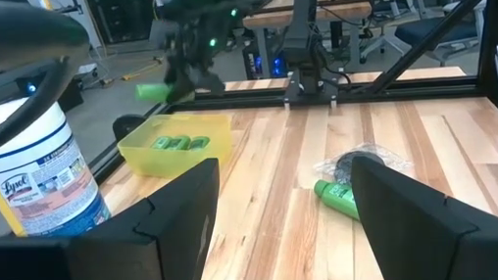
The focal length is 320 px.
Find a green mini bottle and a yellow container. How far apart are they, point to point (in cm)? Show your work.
Green mini bottle: at (334, 193), depth ≈ 43.4 cm
Yellow container: at (158, 163), depth ≈ 56.2 cm
Gap across the image ≈ 28.3 cm
Depth gap = 56.2 − 43.4 = 12.8 cm
Distance = √(gap across the image² + depth gap²) = √(28.3² + 12.8²) = 31.1 cm
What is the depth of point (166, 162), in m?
0.56
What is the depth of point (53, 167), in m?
0.38
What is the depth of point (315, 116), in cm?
70.5
